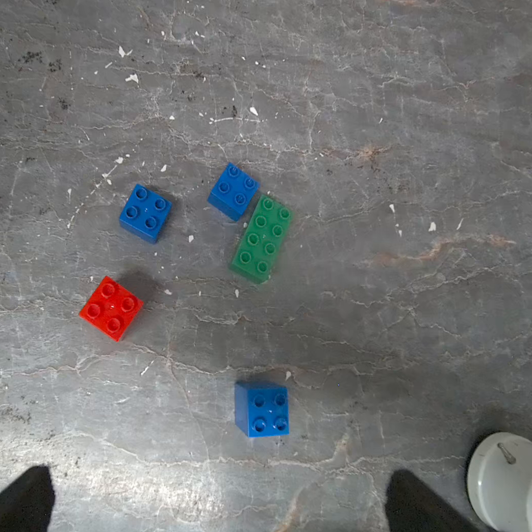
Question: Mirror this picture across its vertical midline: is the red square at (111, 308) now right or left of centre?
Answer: Right

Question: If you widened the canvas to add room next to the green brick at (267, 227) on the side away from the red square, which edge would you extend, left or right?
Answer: Right

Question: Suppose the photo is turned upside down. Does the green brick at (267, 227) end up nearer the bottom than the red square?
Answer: Yes

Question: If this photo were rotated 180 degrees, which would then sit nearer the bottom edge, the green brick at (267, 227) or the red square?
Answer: The green brick

